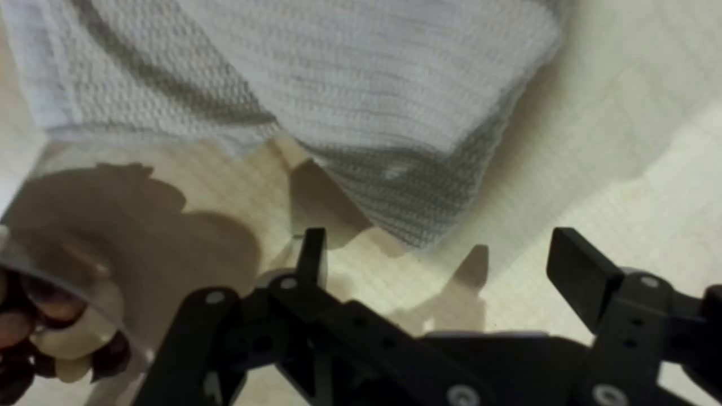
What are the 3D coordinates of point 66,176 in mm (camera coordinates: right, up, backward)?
(-102, 9, -142)

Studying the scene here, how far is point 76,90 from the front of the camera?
0.119 m

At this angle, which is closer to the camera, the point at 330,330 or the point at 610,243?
the point at 330,330

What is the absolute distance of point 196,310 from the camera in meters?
0.101

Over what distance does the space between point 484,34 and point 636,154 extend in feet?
0.456

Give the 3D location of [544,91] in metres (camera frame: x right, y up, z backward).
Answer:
(0.081, 0.050, -0.185)

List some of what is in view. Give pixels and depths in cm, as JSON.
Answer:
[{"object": "towel", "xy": [350, 73], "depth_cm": 12.4}]

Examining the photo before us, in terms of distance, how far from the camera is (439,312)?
8.01 inches

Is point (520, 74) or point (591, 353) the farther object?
point (520, 74)

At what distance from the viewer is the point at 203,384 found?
0.262ft

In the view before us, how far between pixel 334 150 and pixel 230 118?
0.114ft

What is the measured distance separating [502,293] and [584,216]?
0.057 m

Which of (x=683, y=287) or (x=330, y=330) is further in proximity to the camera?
(x=683, y=287)

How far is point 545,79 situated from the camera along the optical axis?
183mm

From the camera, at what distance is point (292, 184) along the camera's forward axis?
0.165 meters

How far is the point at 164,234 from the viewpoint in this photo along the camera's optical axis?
15.7 centimetres

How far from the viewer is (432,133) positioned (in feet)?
0.462

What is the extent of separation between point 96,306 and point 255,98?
79 mm
